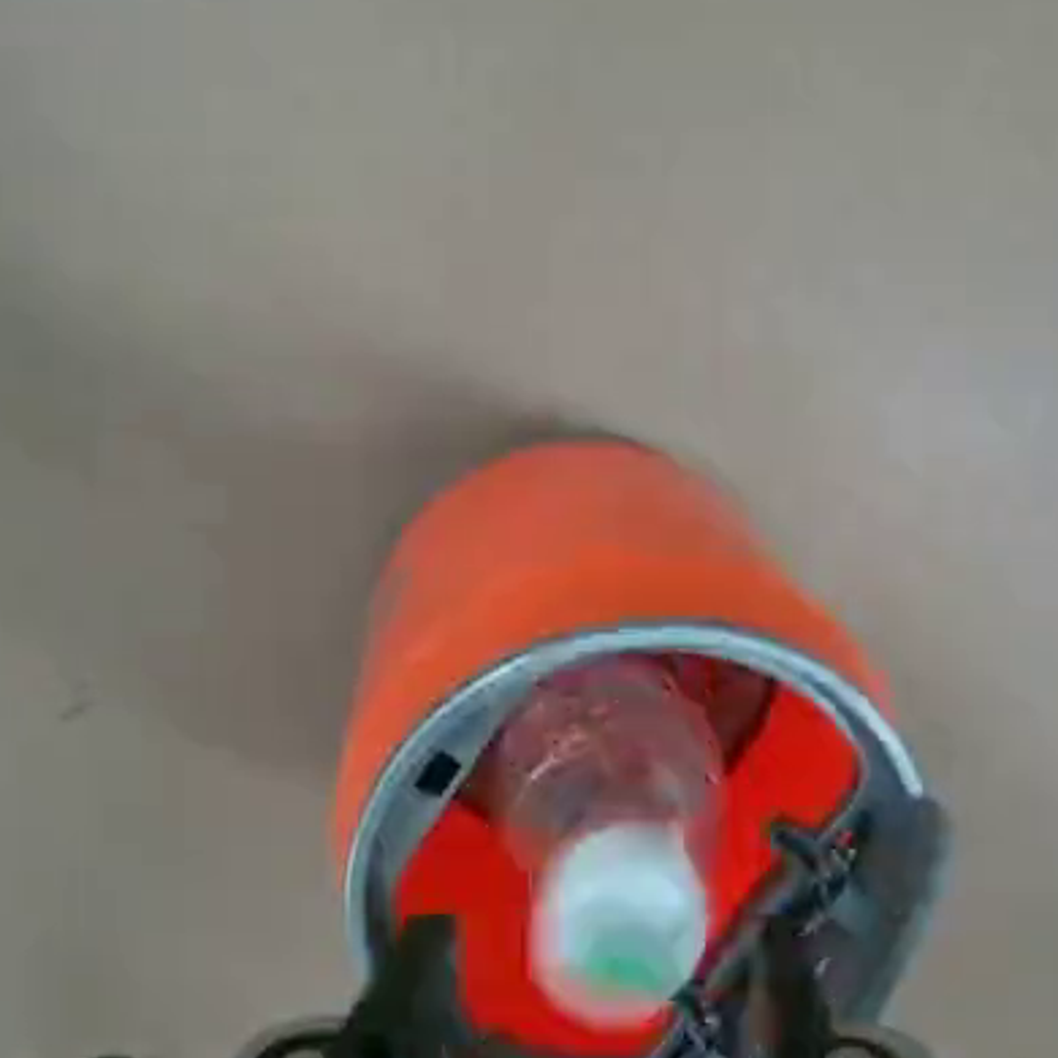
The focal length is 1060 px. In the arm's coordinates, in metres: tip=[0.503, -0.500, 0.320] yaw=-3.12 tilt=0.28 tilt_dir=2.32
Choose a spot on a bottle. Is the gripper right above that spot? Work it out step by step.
Bottle: at (603, 758)
Where the gripper would land: (517, 502)
Error right in the image: about 0.011 m
Error up in the image: about -0.015 m
Image right, in the arm's axes = (cos(yaw), sin(yaw)) = (cos(-3.12), sin(-3.12)) = (-1.000, -0.022)
Image up, in the arm's axes = (-sin(yaw), cos(yaw)) = (0.022, -1.000)
Move = error right * image right + error up * image up = 0.011 * (-1.000, -0.022) + (-0.015) * (0.022, -1.000) = (-0.011, 0.015) m
New position = tip + move = (0.503, -0.500) + (-0.011, 0.015) = (0.492, -0.485) m
Length of the move = sqrt((-0.011)^2 + 0.015^2) = 0.019 m
Lined up (within 0.02 m)? 0.019 < 0.02, so yes
